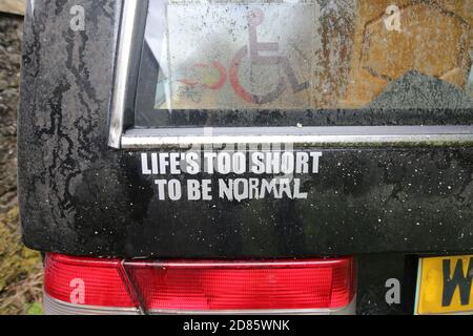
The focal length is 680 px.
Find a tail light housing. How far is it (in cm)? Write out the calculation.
Pixel: (198, 286)
Edge pixels: (44, 286), (355, 286)
Apparent span = 355 − 44 = 311 px
Actual span ≈ 50.7 cm
Depth = focal length × actual span / apparent span = 680 × 50.7 / 311 = 110.9 cm
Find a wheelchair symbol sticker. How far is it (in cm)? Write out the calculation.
Pixel: (253, 58)
Edge pixels: (178, 79), (290, 63)
Apparent span = √((290 − 178)² + (79 − 63)²) = 113 px
Actual span ≈ 18.5 cm
Depth = focal length × actual span / apparent span = 680 × 18.5 / 113 = 111.3 cm
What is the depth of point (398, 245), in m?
1.104
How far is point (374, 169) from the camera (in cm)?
107.8
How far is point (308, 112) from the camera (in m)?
1.098
